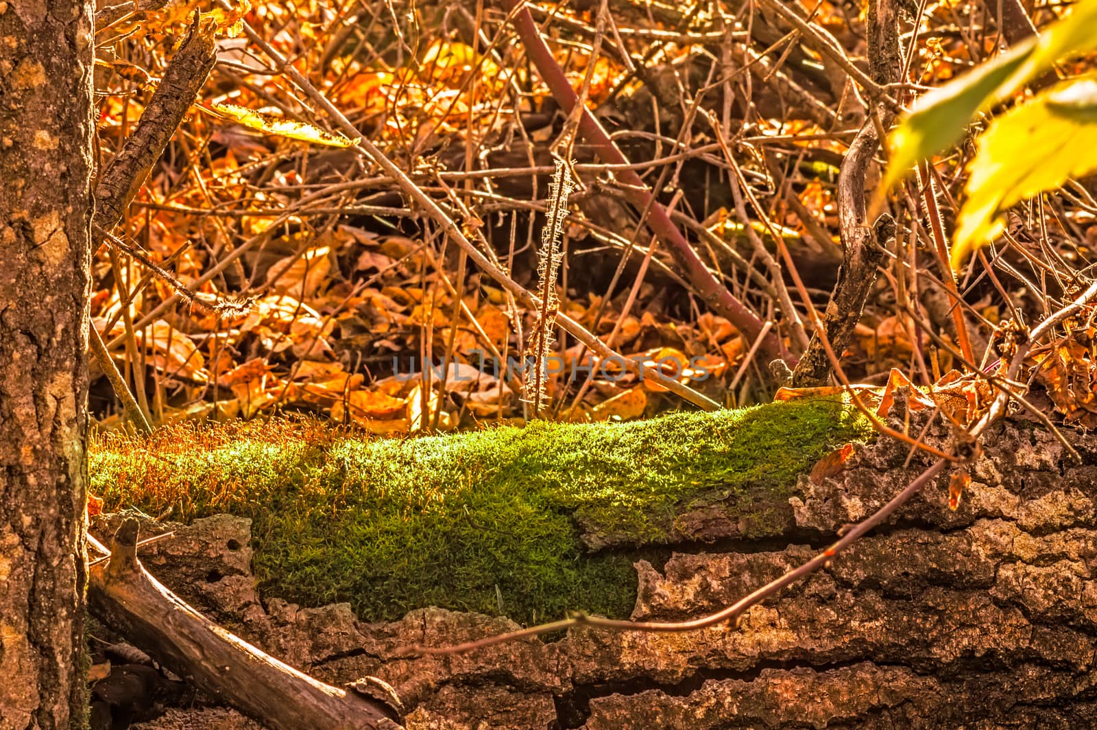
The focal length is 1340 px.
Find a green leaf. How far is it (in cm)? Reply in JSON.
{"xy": [948, 112], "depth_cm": 58.5}
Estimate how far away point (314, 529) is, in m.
1.08
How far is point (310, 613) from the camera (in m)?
1.03
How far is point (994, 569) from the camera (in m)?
1.06
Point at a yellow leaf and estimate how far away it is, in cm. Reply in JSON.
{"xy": [277, 124], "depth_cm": 115.7}
